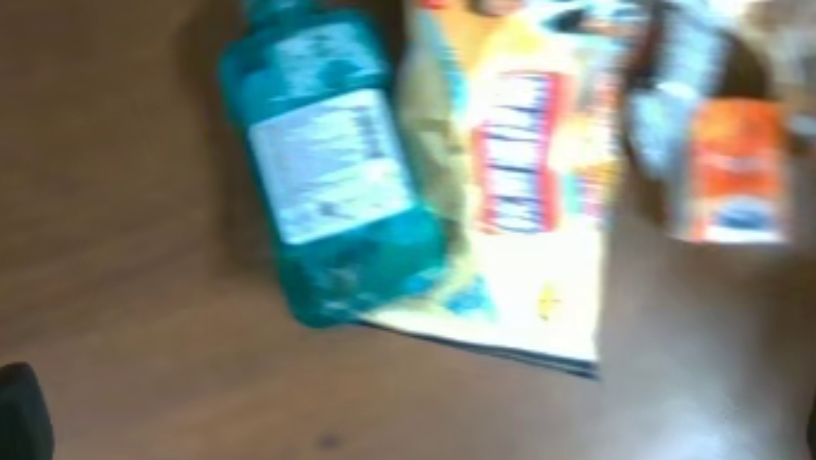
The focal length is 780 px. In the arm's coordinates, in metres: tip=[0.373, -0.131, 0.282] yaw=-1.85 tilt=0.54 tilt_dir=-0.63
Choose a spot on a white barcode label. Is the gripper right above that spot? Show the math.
White barcode label: pixel (324, 149)
Going straight down, the gripper lands at: (316, 232)
Error right in the picture ≈ 0.003 m
Error up in the picture ≈ 0.036 m
Picture right, in the arm's axes = (cos(yaw), sin(yaw)) = (cos(-1.85), sin(-1.85)) = (-0.276, -0.961)
Picture up, in the arm's axes = (-sin(yaw), cos(yaw)) = (0.961, -0.276)
Move = error right × picture right + error up × picture up = 0.003 × (-0.276, -0.961) + 0.036 × (0.961, -0.276) = (0.034, -0.013) m
Target = tip + move = (0.373, -0.131) + (0.034, -0.013) = (0.407, -0.144) m
Distance to move = √(0.034² + (-0.013)²) = 0.036 m
Lined up (within 0.02 m)? 0.036 ≥ 0.02, so no
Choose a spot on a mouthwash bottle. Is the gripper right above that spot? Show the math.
Mouthwash bottle: pixel (302, 70)
Going straight down, the gripper lands at: (316, 232)
Error right in the picture ≈ -0.007 m
Error up in the picture ≈ 0.072 m
Picture right, in the arm's axes = (cos(yaw), sin(yaw)) = (cos(-1.85), sin(-1.85)) = (-0.276, -0.961)
Picture up, in the arm's axes = (-sin(yaw), cos(yaw)) = (0.961, -0.276)
Move = error right × picture right + error up × picture up = -0.007 × (-0.276, -0.961) + 0.072 × (0.961, -0.276) = (0.071, -0.013) m
Target = tip + move = (0.373, -0.131) + (0.071, -0.013) = (0.444, -0.144) m
Distance to move = √(0.071² + (-0.013)²) = 0.072 m
Lined up (within 0.02 m)? 0.072 ≥ 0.02, so no
